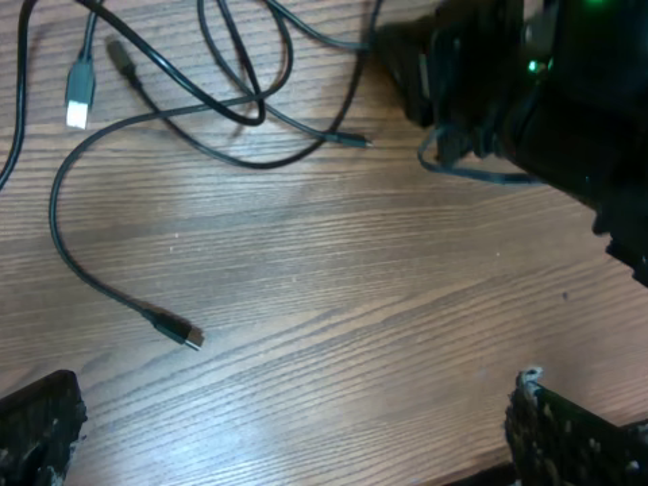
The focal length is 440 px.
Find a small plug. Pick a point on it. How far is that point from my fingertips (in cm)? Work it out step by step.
Where the fingertips would meet: pixel (296, 399), depth ≈ 9.5 cm
Small plug: pixel (81, 74), depth ≈ 28.7 cm
Ahead = object depth - fingertip depth = 28.7 - 9.5 = 19.2 cm
Right of the fingertips ≈ -14.4 cm
Down from the fingertips ≈ -14.5 cm
Distance = √(ahead² + right² + down²) = √(19.2² + (-14.4)² + (-14.5)²) = 28.0 cm
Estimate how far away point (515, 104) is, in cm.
21.8
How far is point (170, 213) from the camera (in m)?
0.321
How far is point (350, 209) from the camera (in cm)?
35.9
